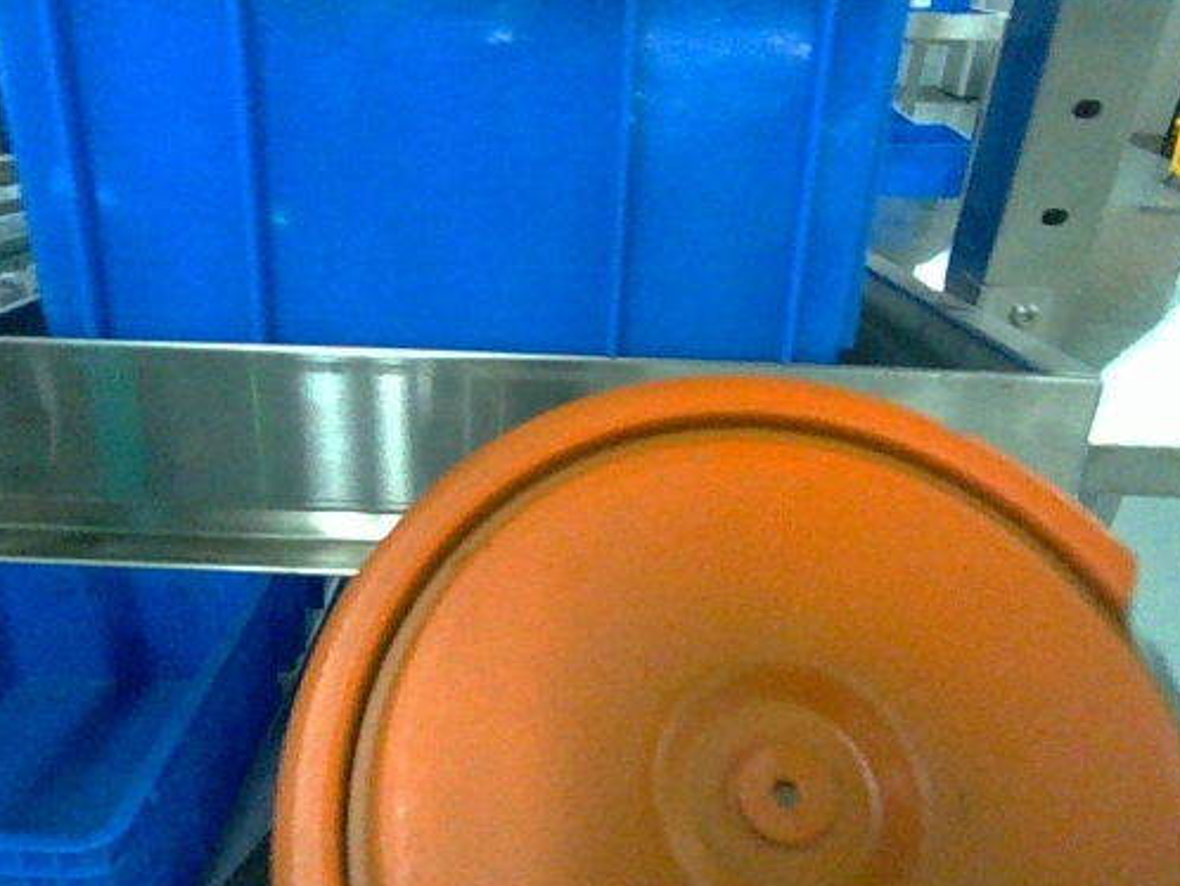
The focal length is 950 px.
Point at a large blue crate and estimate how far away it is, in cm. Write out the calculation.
Position in the image: (439, 124)
Endpoints: (8, 124), (887, 124)
Span in the image = 887 - 8 = 879 px
Actual span: about 33.1 cm
Depth = focal length * actual span / span in the image = 950 * 33.1 / 879 = 35.8 cm
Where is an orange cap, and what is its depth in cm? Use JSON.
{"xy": [776, 740], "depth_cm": 13.5}
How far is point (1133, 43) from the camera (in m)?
0.440
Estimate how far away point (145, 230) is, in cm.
36.5
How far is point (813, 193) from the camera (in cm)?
35.3
